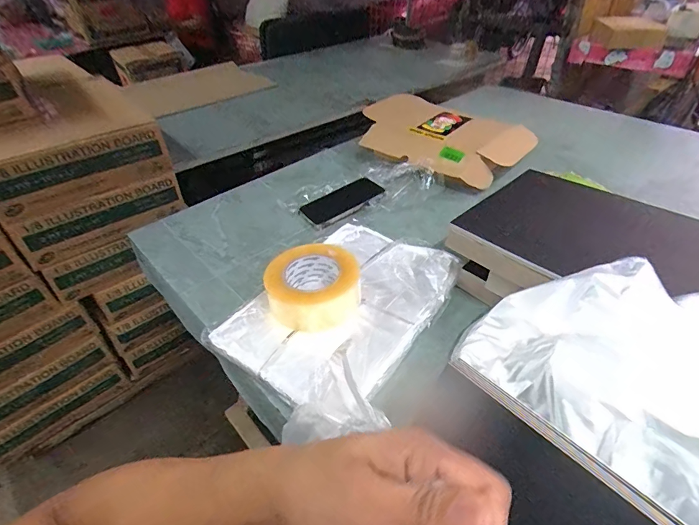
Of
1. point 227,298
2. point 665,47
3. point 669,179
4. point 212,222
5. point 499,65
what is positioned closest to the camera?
point 227,298

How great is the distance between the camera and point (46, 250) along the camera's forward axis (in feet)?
3.696

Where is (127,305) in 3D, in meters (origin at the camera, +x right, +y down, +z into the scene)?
(-0.729, 0.142, 1.313)

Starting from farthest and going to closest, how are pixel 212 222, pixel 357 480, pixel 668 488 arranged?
pixel 212 222 > pixel 668 488 > pixel 357 480

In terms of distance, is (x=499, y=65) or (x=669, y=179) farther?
(x=499, y=65)

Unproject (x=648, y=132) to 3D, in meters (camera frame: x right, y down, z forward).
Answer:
(0.796, -0.345, 1.066)

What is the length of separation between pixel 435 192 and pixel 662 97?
1.592m

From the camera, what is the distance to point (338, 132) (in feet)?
5.649

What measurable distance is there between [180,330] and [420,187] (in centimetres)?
108.4

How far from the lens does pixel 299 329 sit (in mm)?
549

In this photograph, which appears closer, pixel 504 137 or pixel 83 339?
pixel 504 137

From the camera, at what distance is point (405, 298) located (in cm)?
58.1

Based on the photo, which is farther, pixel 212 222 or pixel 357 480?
pixel 212 222

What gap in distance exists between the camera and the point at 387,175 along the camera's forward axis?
84.2cm

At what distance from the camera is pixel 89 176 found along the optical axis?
1.086 metres

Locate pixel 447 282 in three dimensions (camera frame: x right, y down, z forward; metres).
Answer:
(0.148, 0.031, 0.605)

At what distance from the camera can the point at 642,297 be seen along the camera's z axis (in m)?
0.395

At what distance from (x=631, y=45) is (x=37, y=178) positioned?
91.74 inches

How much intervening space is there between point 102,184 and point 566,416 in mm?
1235

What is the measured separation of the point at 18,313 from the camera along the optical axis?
1.129 metres

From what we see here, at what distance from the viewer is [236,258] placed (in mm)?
722

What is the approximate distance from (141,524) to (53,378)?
1.306m

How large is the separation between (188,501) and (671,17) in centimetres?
270.3
